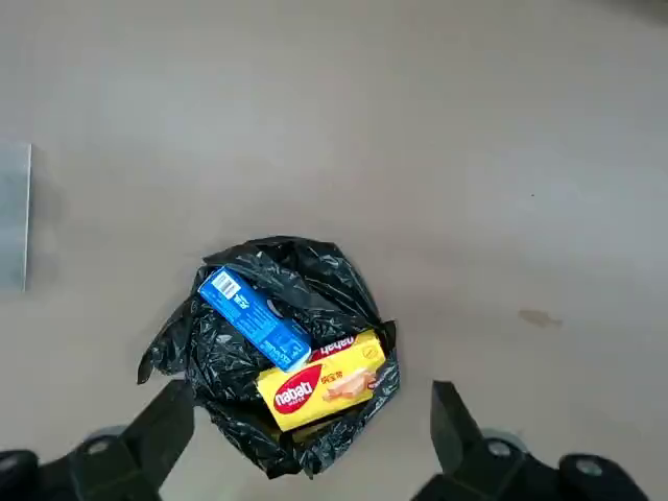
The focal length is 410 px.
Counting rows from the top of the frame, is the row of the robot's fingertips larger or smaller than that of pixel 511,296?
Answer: The row number is larger for the robot's fingertips.
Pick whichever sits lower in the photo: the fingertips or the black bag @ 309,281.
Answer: In the photo, the fingertips appear lower than the black bag @ 309,281.
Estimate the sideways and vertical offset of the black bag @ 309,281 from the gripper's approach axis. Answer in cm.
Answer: It's 3.8 centimeters to the left and 4.2 centimeters down.
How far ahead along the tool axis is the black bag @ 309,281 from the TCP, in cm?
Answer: Looks like 43.7 centimeters.
